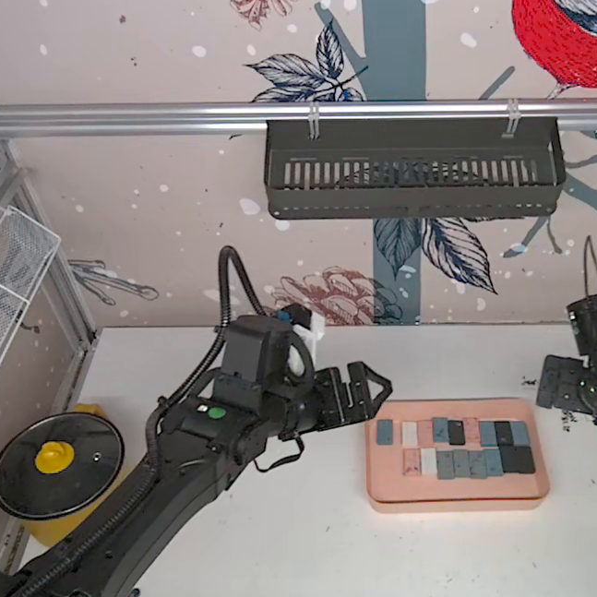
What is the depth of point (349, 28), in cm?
88.6
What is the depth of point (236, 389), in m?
0.648
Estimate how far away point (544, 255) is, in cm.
117.3
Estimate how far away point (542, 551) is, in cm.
94.8
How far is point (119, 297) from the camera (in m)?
1.224
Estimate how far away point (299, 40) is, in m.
0.895
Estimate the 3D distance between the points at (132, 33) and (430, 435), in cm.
70.5
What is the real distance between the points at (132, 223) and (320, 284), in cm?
33.0
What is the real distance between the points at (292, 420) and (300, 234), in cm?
51.7
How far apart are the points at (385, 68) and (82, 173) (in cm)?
48.5
